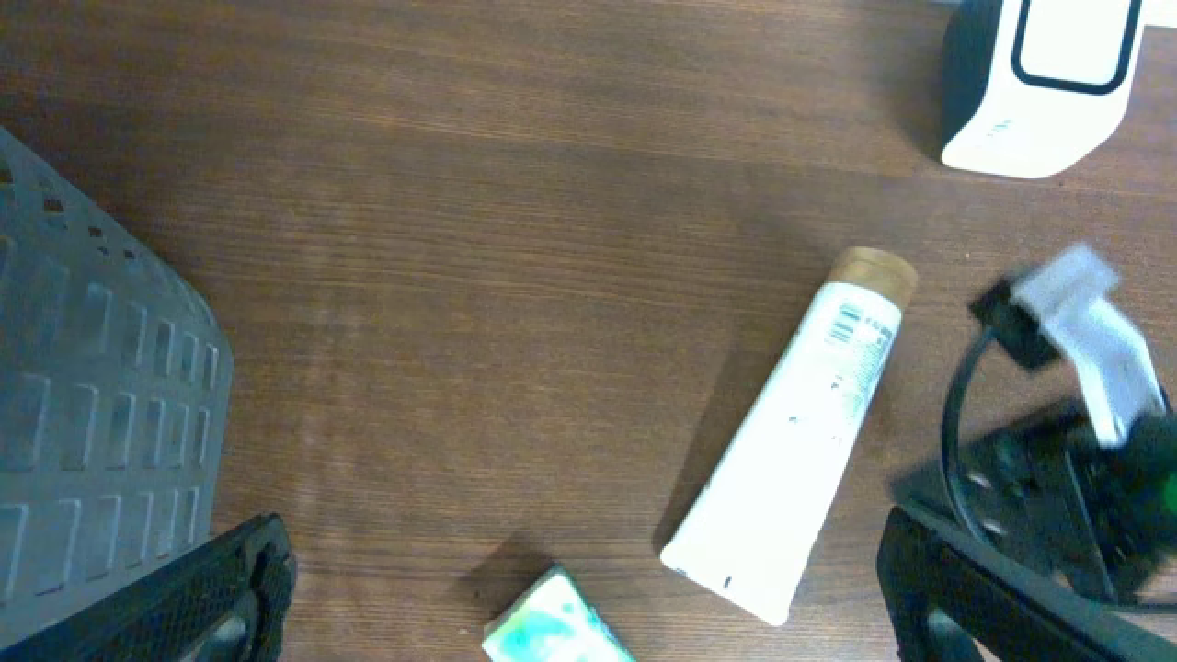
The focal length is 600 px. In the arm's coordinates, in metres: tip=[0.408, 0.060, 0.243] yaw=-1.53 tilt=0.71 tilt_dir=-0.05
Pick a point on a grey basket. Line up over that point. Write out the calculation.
Grey basket: pixel (94, 405)
Where the gripper would land: (553, 500)
Offset right in the image ≈ -0.160 m
Offset up in the image ≈ 0.033 m
Image right, in the arm's axes = (cos(yaw), sin(yaw)) = (cos(-1.53), sin(-1.53)) = (0.041, -0.999)
Image up, in the arm's axes = (-sin(yaw), cos(yaw)) = (0.999, 0.041)
Move = offset right × image right + offset up × image up = -0.160 × (0.041, -0.999) + 0.033 × (0.999, 0.041) = (0.026, 0.161) m
Target = tip + move = (0.408, 0.060) + (0.026, 0.161) = (0.434, 0.221) m
Distance to move = √(0.026² + 0.161²) = 0.163 m
Lined up before moving (within 0.02 m)? 0.163 ≥ 0.02, so no
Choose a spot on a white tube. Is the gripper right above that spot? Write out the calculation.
White tube: pixel (788, 462)
Where the gripper would land: (553, 500)
Offset right in the image ≈ 0.127 m
Offset up in the image ≈ 0.023 m
Image right, in the arm's axes = (cos(yaw), sin(yaw)) = (cos(-1.53), sin(-1.53)) = (0.041, -0.999)
Image up, in the arm's axes = (-sin(yaw), cos(yaw)) = (0.999, 0.041)
Move = offset right × image right + offset up × image up = 0.127 × (0.041, -0.999) + 0.023 × (0.999, 0.041) = (0.028, -0.126) m
Target = tip + move = (0.408, 0.060) + (0.028, -0.126) = (0.436, -0.066) m
Distance to move = √(0.028² + (-0.126)²) = 0.129 m
Lined up (within 0.02 m)? 0.129 ≥ 0.02, so no
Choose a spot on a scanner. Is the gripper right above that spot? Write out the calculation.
Scanner: pixel (1036, 83)
Where the gripper would land: (553, 500)
Offset right in the image ≈ 0.281 m
Offset up in the image ≈ 0.247 m
Image right, in the arm's axes = (cos(yaw), sin(yaw)) = (cos(-1.53), sin(-1.53)) = (0.041, -0.999)
Image up, in the arm's axes = (-sin(yaw), cos(yaw)) = (0.999, 0.041)
Move = offset right × image right + offset up × image up = 0.281 × (0.041, -0.999) + 0.247 × (0.999, 0.041) = (0.258, -0.271) m
Target = tip + move = (0.408, 0.060) + (0.258, -0.271) = (0.666, -0.211) m
Distance to move = √(0.258² + (-0.271)²) = 0.374 m
Lined up (within 0.02 m)? 0.374 ≥ 0.02, so no
